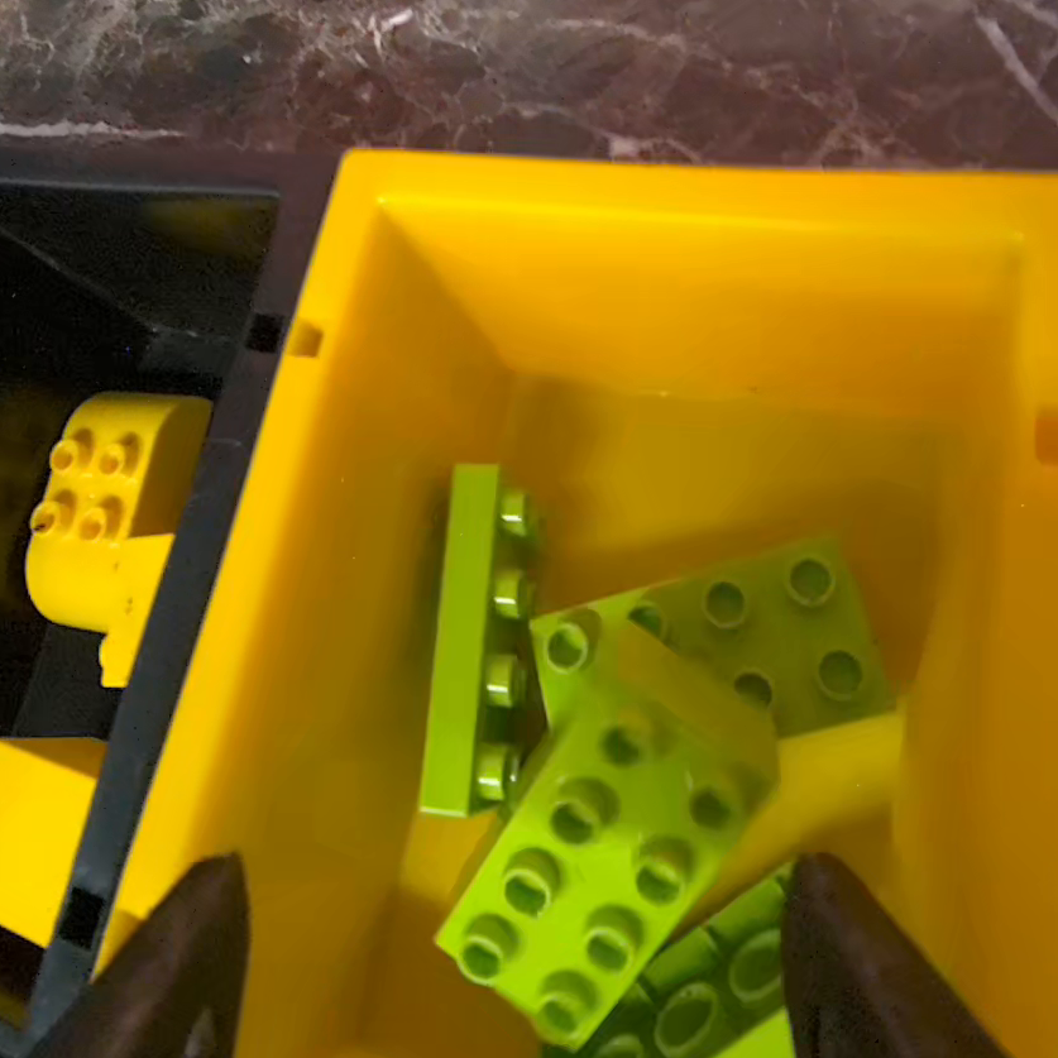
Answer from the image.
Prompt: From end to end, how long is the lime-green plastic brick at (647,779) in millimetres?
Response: 60

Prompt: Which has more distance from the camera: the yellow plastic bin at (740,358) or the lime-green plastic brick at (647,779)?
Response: yellow plastic bin

